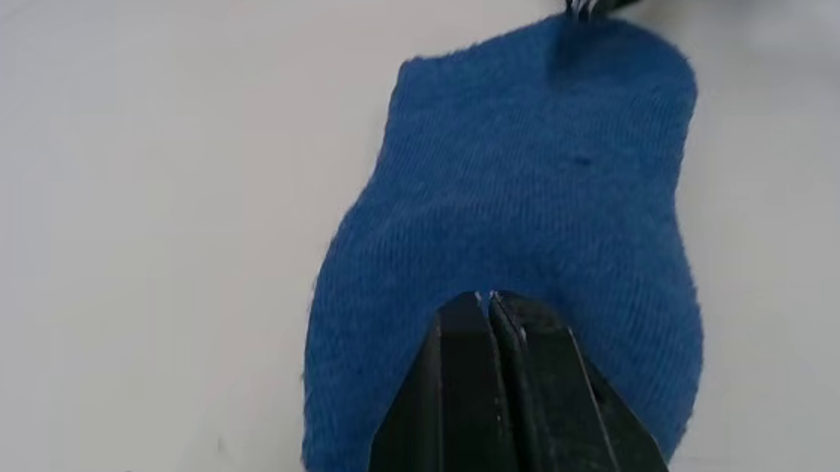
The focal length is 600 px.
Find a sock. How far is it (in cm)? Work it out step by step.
Pixel: (526, 175)
Endpoints: (320, 271), (685, 261)
Apparent span = √((685 - 320)² + (271 - 261)²) = 365 px
Actual span ≈ 7.2 cm
Distance = focal length · actual span / apparent span = 600 · 7.2 / 365 = 11.8 cm
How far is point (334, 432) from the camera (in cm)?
9.8
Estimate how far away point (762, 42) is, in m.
0.190
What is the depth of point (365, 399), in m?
0.099
